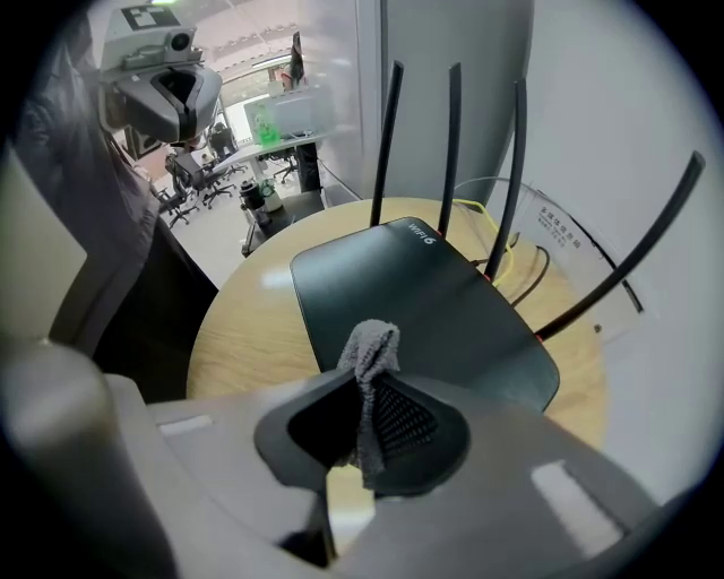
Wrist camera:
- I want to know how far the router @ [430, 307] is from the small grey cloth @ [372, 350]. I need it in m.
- ~0.070 m
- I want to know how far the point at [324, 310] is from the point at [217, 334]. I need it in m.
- ~0.162 m
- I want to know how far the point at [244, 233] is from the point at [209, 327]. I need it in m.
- ~1.839 m
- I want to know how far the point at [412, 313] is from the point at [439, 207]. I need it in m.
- ~0.279 m
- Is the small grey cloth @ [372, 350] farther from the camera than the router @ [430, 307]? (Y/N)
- N
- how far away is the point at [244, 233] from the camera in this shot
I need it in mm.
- ~1553 mm
